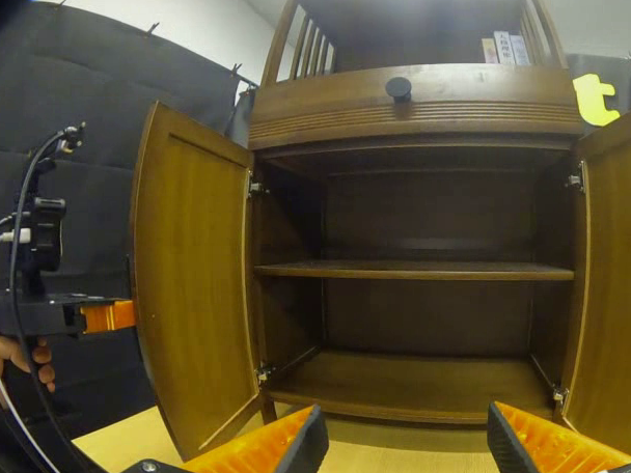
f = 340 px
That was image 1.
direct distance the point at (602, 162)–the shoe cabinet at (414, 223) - 0.513 meters
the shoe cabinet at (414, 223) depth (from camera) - 0.794 meters
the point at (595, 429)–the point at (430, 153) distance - 0.548 meters
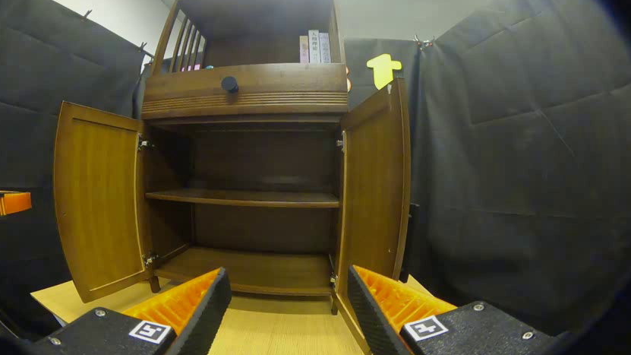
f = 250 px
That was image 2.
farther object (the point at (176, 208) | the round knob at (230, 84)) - the point at (176, 208)
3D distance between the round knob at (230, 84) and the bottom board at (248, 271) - 0.608 meters
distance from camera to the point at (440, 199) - 1.012 meters
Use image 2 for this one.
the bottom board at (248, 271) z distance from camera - 0.689 meters
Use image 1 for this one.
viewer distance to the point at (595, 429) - 0.244 meters
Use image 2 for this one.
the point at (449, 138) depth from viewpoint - 0.995 meters
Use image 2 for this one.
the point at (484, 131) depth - 0.797 meters
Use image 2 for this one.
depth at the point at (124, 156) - 0.459 meters
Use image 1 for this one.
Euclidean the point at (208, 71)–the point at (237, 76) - 0.248 meters
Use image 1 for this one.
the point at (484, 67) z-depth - 0.430 meters
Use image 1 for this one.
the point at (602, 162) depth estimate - 0.302 meters
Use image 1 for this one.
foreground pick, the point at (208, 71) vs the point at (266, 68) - the point at (266, 68)
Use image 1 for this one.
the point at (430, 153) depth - 0.518 meters
